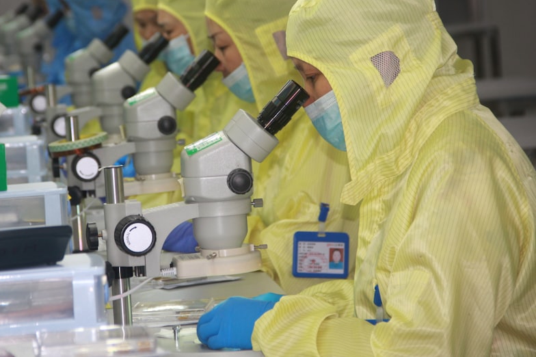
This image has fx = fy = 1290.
[INFO] the clear plastic bin at (x=15, y=299) depth estimate (feet): 5
[INFO] the black electronic device at (x=8, y=244)-to-point (x=292, y=184) depth gap (feet): 3
[INFO] range to the microscope at (x=200, y=203) (feet): 6
[INFO] sensor-to-blue nitrile glove at (x=231, y=323) distance (feet): 6
[INFO] camera-to-point (x=128, y=224) distance (feet): 6
[INFO] distance from camera to point (x=504, y=223) (feet): 5
